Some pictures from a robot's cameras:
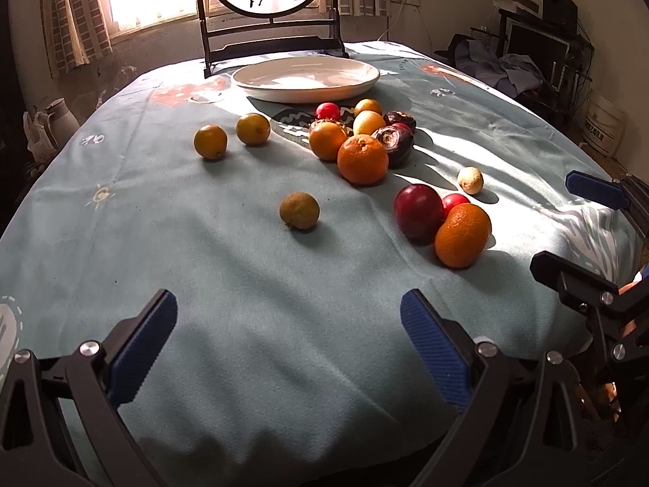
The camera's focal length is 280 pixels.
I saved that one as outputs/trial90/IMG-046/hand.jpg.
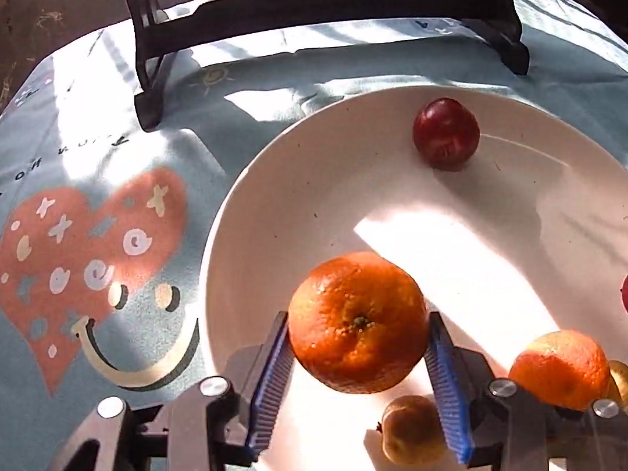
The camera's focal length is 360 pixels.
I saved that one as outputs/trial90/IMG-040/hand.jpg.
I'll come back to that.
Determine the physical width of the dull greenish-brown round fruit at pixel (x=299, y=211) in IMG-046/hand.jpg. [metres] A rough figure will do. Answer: 0.03
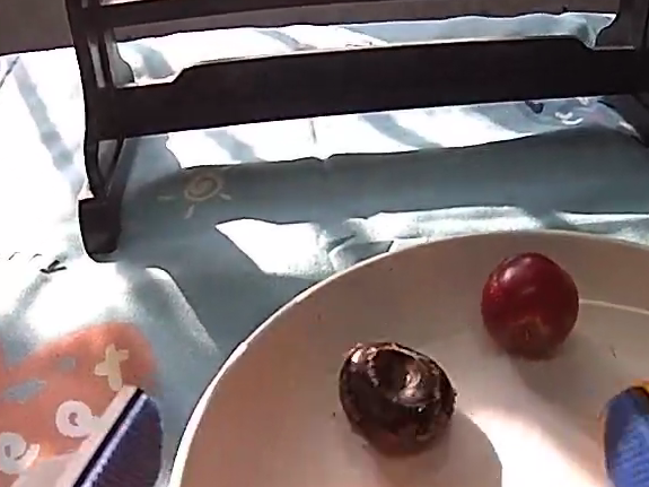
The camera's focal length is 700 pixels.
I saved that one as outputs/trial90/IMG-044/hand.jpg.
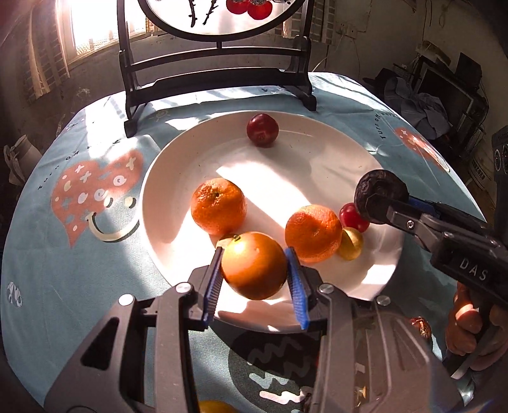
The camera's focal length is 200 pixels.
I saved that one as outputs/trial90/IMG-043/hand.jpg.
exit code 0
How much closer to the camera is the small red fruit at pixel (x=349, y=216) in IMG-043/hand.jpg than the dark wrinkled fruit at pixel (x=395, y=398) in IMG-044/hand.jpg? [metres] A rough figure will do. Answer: 0.08
